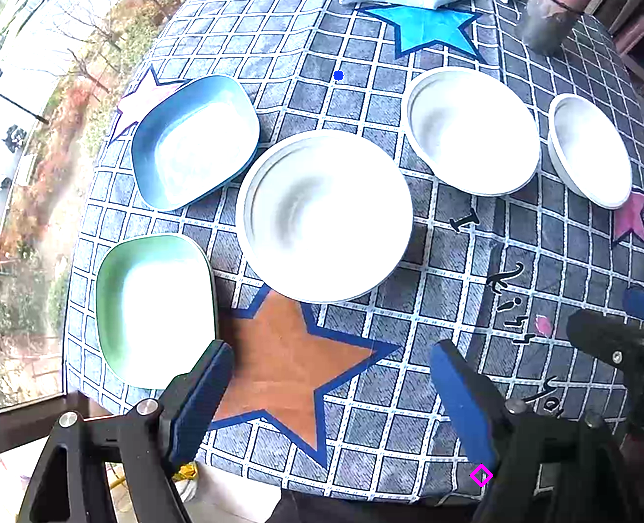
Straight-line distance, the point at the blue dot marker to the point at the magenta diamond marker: 43.3 cm.
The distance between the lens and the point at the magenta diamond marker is 21.2 cm.
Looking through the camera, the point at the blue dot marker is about 27.7 cm away.
